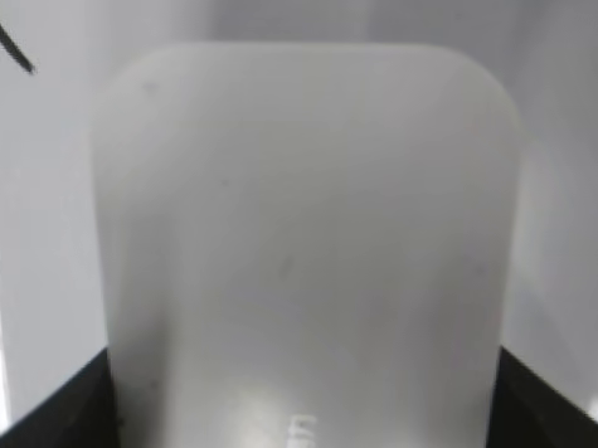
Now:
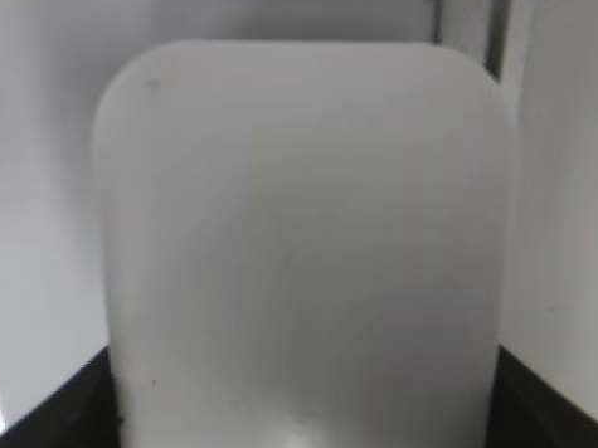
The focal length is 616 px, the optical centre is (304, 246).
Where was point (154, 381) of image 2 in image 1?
moved
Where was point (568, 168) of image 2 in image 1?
out of view
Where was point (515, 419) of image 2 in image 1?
on the gripper
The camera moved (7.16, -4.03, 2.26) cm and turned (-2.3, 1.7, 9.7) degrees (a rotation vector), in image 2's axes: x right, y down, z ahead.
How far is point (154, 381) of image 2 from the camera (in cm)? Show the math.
In image 1: it moved, so can't triangulate
Depth ~ 9.6 cm
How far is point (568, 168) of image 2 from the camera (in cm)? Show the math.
In image 1: out of view, so can't triangulate
Depth ~ 15.1 cm
